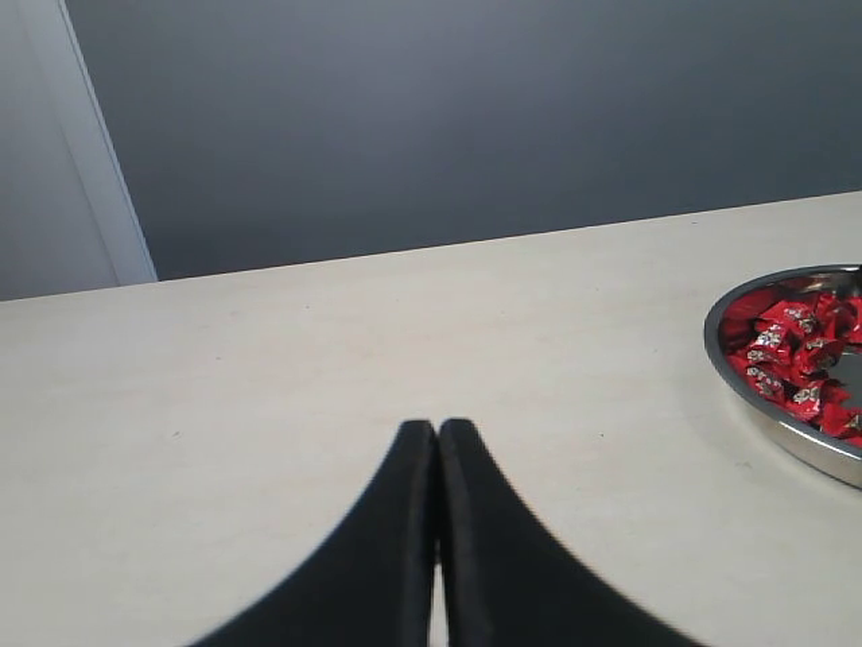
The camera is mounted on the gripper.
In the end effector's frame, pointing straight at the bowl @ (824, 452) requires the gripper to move down.
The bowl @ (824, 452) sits 32 centimeters from the gripper's fingertips.
